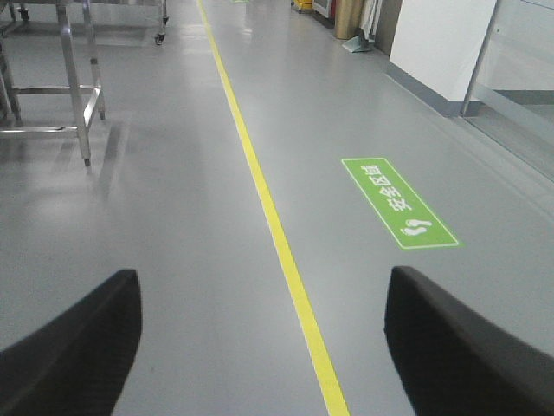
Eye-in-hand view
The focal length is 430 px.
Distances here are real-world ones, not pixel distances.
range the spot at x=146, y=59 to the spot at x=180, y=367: 10.3 feet
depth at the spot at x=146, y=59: 12.1 feet
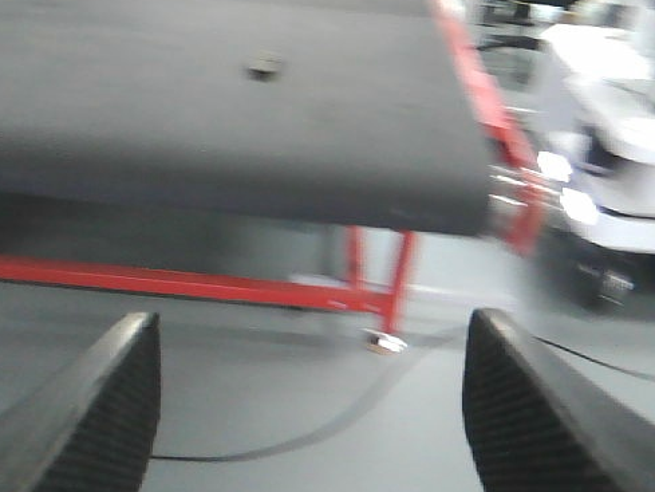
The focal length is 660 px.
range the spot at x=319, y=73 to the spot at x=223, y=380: 2.8 feet
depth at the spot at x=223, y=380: 5.0 feet
